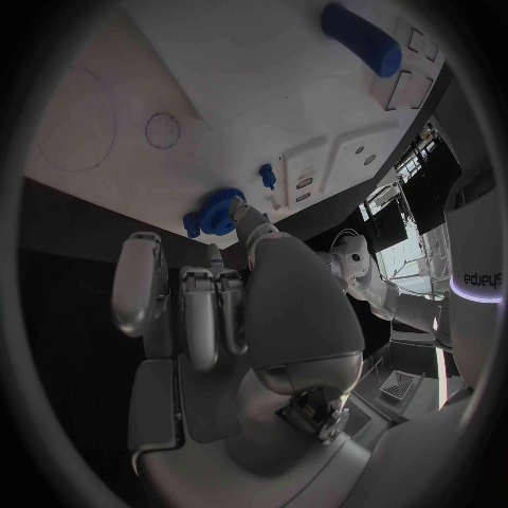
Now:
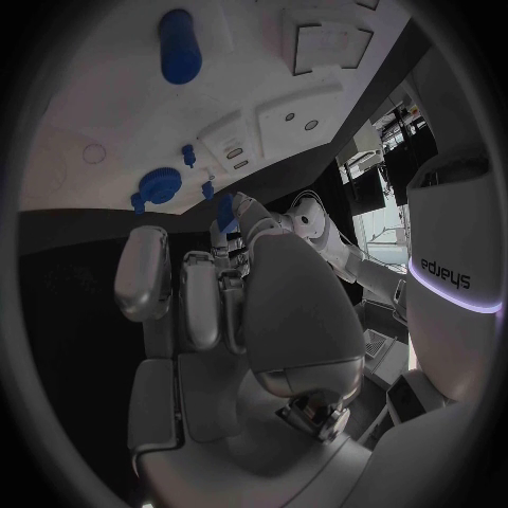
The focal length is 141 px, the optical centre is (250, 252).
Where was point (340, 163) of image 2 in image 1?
[360, 200]
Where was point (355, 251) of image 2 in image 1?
[391, 286]
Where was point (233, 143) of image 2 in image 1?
[309, 171]
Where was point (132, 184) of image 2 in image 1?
[193, 200]
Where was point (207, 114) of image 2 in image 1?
[301, 132]
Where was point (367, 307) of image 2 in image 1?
[393, 347]
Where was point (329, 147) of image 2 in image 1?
[370, 183]
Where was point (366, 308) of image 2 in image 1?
[391, 348]
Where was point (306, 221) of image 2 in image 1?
[357, 259]
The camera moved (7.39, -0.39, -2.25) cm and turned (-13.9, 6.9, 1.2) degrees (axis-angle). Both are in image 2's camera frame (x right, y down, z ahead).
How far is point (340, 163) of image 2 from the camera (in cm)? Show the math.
In image 1: (360, 200)
Lens distortion: too large to triangulate
Depth by eye ≈ 125.9 cm
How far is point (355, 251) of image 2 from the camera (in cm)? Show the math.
In image 1: (391, 286)
Lens distortion: too large to triangulate
Depth by eye ≈ 44.8 cm
